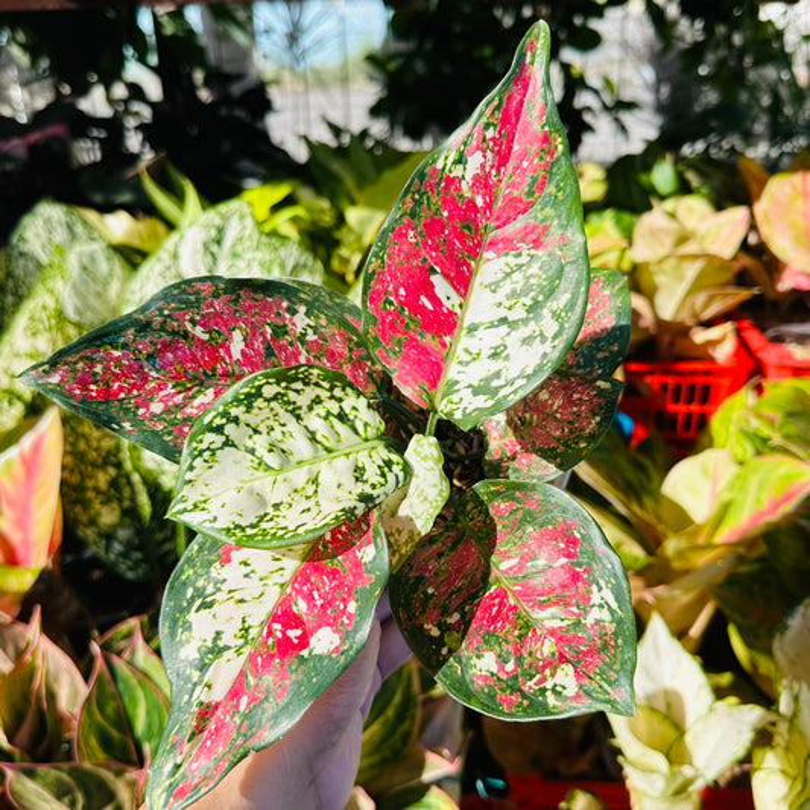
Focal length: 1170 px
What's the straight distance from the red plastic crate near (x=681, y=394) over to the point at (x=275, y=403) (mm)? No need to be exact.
802
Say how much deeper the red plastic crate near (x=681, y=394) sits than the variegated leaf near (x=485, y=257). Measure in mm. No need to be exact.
720
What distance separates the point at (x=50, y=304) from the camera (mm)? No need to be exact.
620
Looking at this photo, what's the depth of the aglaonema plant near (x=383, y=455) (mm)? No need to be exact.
435
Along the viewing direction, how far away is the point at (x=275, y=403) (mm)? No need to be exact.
415
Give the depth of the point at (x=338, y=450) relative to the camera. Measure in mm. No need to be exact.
429
